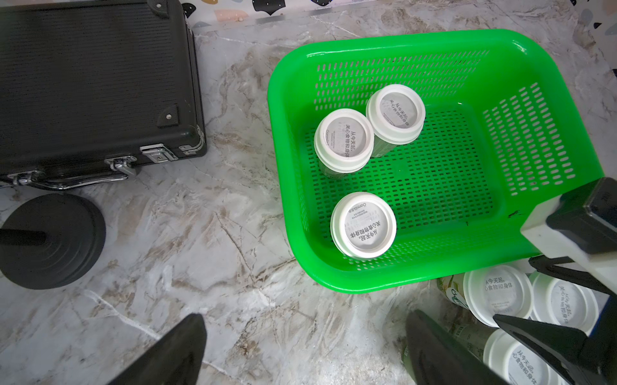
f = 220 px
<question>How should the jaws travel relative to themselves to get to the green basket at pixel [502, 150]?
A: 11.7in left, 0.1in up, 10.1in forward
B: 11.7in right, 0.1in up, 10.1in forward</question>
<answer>B</answer>
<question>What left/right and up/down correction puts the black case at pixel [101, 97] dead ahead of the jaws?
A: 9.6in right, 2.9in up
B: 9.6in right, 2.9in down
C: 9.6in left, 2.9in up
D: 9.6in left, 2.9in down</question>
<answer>C</answer>
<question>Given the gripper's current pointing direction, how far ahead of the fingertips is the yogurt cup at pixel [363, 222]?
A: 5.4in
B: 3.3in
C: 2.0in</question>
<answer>A</answer>
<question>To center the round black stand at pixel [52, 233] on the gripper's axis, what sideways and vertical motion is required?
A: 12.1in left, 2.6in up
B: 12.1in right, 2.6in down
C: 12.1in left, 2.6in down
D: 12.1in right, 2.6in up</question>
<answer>C</answer>
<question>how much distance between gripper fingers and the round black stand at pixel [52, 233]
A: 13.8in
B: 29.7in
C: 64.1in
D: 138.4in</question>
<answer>A</answer>
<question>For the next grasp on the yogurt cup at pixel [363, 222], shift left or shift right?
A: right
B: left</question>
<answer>A</answer>
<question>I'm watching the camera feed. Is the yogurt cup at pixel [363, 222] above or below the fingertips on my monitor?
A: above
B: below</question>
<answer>A</answer>
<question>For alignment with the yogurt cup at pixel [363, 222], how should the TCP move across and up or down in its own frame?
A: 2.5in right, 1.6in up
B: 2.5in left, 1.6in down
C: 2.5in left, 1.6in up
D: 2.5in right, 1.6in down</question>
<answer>D</answer>
